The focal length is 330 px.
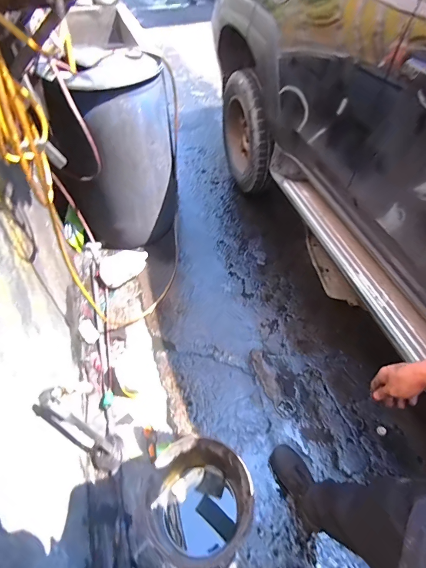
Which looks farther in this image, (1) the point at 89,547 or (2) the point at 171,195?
(2) the point at 171,195

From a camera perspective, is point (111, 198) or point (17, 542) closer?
point (17, 542)

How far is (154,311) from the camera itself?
64.63 inches

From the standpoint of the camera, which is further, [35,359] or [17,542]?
[35,359]

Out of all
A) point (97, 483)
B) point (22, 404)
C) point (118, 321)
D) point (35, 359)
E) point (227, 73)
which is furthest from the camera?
point (227, 73)

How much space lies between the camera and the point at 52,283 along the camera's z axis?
1.356m

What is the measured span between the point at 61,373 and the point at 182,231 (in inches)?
43.43

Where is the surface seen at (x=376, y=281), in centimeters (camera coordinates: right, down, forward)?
(62.1, -1.1, 125.4)

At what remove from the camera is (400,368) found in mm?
612

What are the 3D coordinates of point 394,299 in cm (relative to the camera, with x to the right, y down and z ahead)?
(66.1, 5.6, 120.0)

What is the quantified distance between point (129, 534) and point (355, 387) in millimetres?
1017

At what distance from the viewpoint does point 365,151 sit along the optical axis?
1031 millimetres

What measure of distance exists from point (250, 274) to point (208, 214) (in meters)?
0.557

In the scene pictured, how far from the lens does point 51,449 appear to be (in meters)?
1.040

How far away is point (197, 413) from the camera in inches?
52.62

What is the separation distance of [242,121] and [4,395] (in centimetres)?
183.4

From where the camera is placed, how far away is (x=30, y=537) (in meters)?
0.703

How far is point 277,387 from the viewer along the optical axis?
1.403m

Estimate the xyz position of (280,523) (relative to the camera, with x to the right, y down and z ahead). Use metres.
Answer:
(0.228, 0.812, 1.119)

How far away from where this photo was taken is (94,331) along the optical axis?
153.4cm

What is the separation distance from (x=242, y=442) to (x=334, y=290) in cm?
84.5

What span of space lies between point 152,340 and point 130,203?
2.319 ft

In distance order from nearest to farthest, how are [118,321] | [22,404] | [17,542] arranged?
[17,542], [22,404], [118,321]
